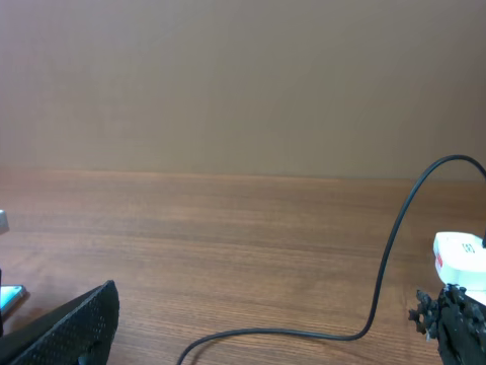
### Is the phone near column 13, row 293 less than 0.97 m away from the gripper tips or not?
Yes.

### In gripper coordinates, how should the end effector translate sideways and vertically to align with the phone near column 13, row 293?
Left by 0.293 m and down by 0.190 m.

